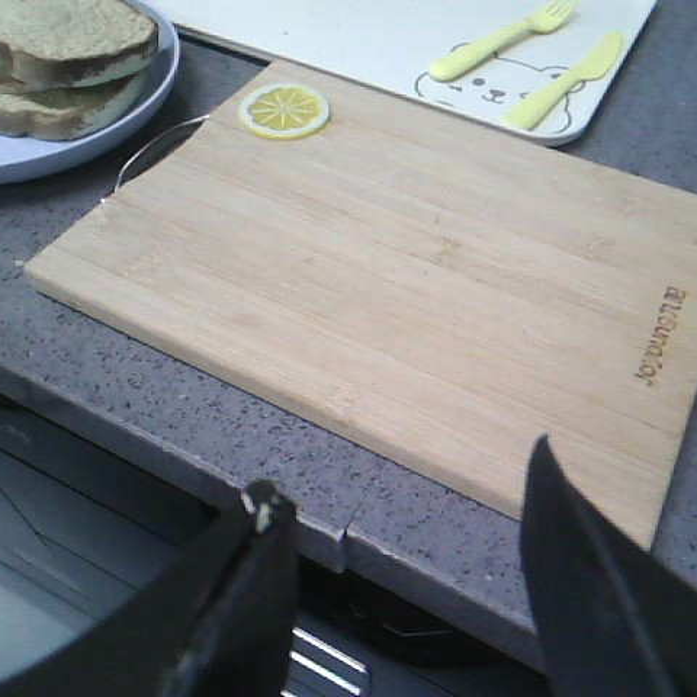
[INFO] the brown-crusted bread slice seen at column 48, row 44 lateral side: Left.
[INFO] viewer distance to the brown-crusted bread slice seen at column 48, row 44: 43.3 cm.
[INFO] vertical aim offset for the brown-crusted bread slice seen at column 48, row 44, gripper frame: 8.0 cm up.
